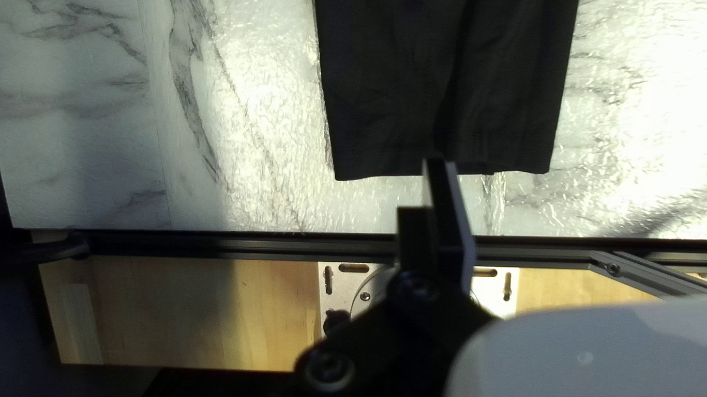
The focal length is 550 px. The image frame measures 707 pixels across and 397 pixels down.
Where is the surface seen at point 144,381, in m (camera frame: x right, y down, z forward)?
(-0.311, 0.272, 0.861)

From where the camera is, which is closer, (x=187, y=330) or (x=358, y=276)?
(x=358, y=276)

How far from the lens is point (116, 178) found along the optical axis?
52.7cm

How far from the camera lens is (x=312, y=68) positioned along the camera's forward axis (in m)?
0.470

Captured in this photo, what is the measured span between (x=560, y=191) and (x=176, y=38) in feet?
1.143

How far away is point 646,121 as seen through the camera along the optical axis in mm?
451

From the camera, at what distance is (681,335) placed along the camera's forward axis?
0.076 meters

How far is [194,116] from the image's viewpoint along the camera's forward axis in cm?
49.7

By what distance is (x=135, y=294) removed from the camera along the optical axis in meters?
0.579

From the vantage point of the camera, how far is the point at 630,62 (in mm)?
437

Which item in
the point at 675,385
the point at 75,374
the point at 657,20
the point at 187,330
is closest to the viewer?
the point at 675,385

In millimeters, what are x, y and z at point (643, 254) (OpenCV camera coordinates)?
(252, 49, 485)

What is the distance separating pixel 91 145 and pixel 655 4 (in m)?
0.484

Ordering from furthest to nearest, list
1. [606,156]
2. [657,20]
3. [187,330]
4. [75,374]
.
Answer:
[75,374], [187,330], [606,156], [657,20]

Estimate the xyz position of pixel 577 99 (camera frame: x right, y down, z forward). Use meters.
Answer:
(0.182, -0.080, 0.452)

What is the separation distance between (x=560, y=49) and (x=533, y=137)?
72mm

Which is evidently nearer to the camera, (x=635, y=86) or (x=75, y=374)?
(x=635, y=86)

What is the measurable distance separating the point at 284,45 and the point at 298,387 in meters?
0.402

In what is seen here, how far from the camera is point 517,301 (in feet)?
1.723

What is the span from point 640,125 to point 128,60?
429 mm

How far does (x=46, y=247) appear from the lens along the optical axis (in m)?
0.522

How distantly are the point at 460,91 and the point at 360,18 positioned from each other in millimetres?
98

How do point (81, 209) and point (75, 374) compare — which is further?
point (75, 374)
